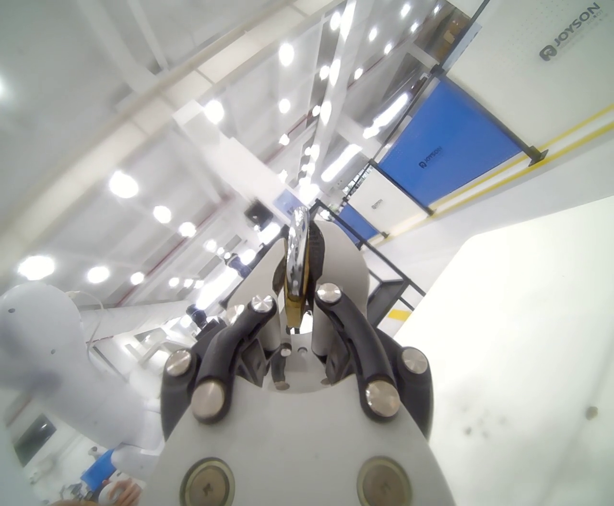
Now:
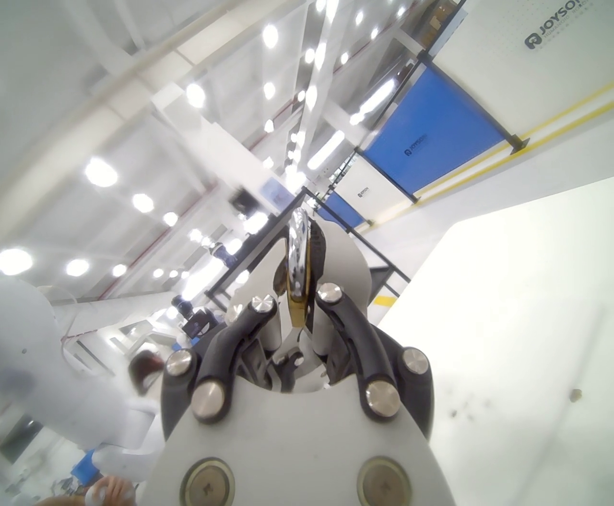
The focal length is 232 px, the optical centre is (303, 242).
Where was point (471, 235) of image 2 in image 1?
[487, 249]
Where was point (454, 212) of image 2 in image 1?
[471, 225]
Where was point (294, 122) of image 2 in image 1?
[308, 136]
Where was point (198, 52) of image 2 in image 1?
[217, 71]
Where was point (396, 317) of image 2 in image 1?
[410, 331]
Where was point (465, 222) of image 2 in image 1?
[480, 235]
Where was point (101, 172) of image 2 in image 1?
[124, 184]
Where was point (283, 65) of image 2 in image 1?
[298, 81]
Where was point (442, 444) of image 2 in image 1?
[457, 461]
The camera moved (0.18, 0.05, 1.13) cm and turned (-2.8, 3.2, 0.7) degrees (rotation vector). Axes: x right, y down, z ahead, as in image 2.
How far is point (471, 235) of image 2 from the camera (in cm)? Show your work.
Same point in image 1: (487, 249)
Lens distortion: too large to triangulate
Depth by eye ≈ 53.1 cm
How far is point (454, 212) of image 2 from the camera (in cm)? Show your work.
Same point in image 1: (471, 225)
Lens distortion: small
With the camera's turn undone = (471, 225) rotated by (2.8, -3.2, -0.7) degrees = (452, 212)
Parallax in x = 452 - 454 = -2 px, too small to triangulate
Depth by eye ≈ 212.9 cm
